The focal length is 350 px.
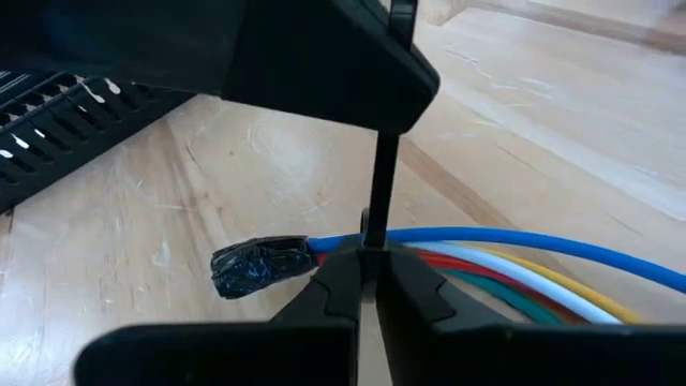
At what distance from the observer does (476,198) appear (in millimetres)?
141

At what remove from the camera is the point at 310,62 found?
0.068 metres

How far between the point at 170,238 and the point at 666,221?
0.208 meters

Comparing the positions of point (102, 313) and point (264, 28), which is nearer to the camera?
point (264, 28)

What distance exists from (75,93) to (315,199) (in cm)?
18.8

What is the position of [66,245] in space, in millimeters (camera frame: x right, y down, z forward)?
(-164, 32, 206)

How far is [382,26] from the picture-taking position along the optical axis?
0.231 feet

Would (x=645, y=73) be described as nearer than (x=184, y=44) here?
No

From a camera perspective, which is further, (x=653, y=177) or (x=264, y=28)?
(x=653, y=177)

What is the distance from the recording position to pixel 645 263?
0.334 feet

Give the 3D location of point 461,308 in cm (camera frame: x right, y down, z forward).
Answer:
(2.2, 2.1, 6.2)

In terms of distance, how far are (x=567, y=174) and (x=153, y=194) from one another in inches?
8.46

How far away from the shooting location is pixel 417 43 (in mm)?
217

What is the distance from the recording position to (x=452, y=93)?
0.181m

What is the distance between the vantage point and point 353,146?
0.180 metres

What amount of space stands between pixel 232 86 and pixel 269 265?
0.242ft

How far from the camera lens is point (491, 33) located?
199mm
